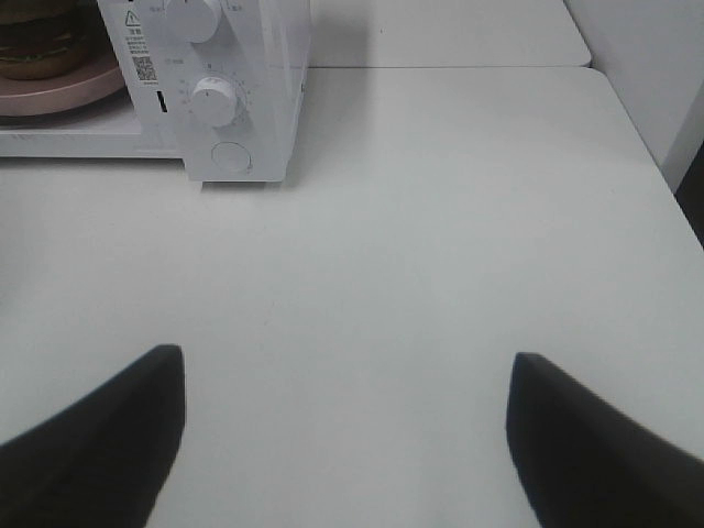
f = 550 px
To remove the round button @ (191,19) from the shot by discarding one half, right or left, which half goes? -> left
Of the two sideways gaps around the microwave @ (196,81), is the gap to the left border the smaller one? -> yes
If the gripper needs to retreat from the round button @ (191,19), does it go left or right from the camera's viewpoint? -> right
